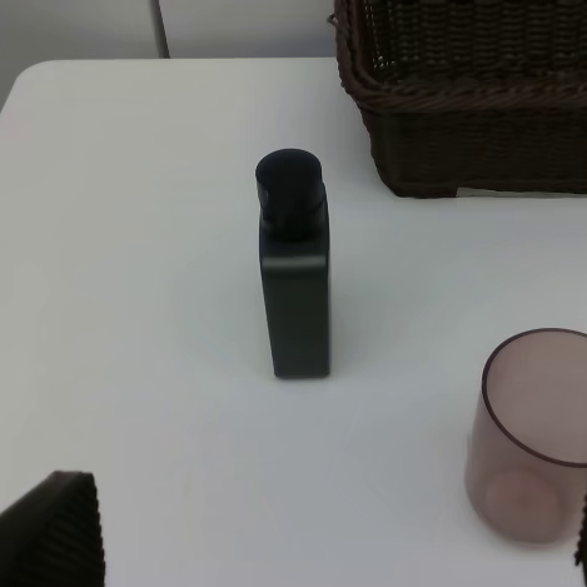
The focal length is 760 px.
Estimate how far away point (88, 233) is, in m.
0.52
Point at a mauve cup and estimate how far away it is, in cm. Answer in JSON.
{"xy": [566, 401], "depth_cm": 35.0}
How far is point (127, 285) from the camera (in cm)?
48.6
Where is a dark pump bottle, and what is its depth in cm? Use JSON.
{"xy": [293, 230], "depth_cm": 35.1}
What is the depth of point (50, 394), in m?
0.43
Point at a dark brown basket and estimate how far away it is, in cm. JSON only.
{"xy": [582, 96], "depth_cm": 44.1}
